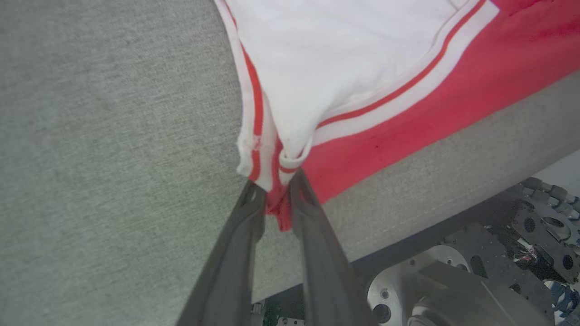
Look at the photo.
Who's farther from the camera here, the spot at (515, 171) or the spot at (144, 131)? The spot at (515, 171).
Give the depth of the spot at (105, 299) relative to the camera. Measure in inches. 4.3 inches.
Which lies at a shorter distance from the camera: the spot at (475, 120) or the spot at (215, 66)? The spot at (215, 66).
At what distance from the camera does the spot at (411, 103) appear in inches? 4.7 inches.
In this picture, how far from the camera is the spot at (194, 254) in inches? 4.5 inches.
